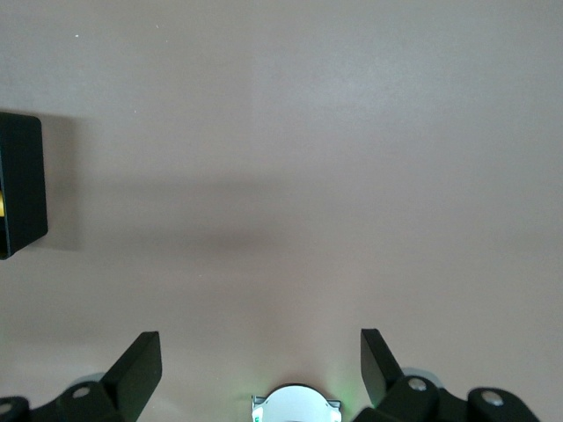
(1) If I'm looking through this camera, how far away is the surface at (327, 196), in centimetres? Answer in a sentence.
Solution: The surface at (327, 196) lies at roughly 60.8 centimetres from the camera.
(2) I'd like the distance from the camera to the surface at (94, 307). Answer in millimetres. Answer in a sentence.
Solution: Along the camera's viewing axis, the surface at (94, 307) is 691 millimetres out.
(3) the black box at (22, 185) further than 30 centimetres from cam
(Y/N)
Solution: Y
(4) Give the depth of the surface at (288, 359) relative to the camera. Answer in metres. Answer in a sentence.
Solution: The camera is separated from the surface at (288, 359) by 0.702 metres.
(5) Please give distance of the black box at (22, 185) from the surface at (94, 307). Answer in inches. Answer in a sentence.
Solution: Between the black box at (22, 185) and the surface at (94, 307), the distance is 11.0 inches.
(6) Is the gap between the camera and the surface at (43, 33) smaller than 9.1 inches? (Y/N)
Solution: N
